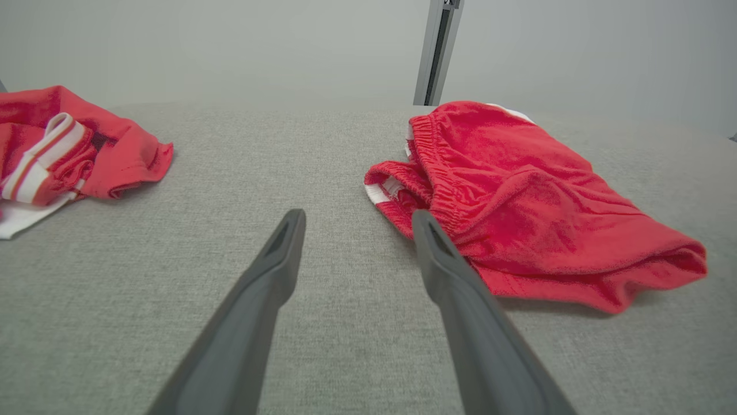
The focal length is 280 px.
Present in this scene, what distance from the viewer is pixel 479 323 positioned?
0.062 meters

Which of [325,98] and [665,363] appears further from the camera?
[325,98]

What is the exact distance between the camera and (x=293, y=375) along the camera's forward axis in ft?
0.434

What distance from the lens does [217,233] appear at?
7.55 inches

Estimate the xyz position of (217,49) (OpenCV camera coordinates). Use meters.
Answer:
(-0.328, -0.327, 0.604)

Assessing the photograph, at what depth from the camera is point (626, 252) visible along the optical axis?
0.503ft

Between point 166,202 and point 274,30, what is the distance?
0.525 meters

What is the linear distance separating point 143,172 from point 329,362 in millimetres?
200

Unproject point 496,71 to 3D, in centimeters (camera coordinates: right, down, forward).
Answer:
(31.8, -31.7, 68.9)

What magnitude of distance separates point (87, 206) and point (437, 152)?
267 millimetres

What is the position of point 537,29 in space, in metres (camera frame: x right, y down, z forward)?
(0.393, -0.394, 0.634)

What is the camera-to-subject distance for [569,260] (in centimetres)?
15.2

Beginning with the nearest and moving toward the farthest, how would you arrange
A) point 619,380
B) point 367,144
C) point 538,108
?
1. point 619,380
2. point 367,144
3. point 538,108

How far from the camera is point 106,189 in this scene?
0.197 metres

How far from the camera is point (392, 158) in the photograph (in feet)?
0.895

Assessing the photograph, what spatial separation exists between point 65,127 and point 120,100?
0.587 meters

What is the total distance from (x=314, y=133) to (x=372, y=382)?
24.5cm

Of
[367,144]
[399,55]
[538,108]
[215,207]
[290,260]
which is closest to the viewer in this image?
[290,260]

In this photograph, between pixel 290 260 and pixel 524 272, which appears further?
pixel 524 272

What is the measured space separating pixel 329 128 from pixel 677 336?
1.057ft

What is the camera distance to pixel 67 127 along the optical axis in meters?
0.219

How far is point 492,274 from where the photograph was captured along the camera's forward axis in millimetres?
156

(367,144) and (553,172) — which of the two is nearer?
(553,172)
